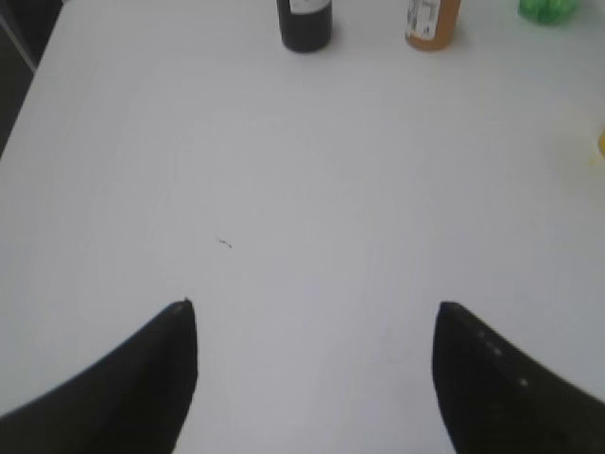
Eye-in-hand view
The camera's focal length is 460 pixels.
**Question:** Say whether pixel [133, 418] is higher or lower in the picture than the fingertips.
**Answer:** lower

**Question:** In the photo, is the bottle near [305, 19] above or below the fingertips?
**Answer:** above

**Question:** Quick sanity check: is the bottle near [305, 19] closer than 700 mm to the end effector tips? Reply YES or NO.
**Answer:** YES

